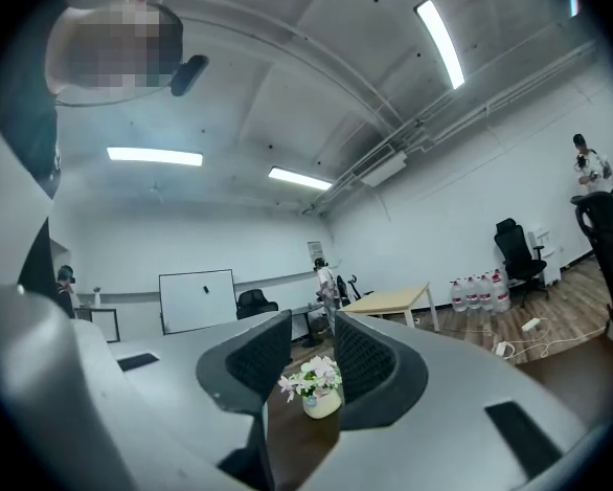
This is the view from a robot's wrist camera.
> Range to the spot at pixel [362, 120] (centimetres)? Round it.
About 220 cm.
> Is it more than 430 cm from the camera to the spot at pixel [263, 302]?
no
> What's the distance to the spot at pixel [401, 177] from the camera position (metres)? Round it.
Depth: 2.85 m.
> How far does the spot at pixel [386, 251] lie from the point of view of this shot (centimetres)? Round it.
I'd say 326 cm.
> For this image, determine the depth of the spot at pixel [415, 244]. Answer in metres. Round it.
About 2.73 m from the camera.
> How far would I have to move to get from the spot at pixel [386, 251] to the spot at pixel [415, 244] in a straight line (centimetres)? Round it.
Estimated: 67 cm.
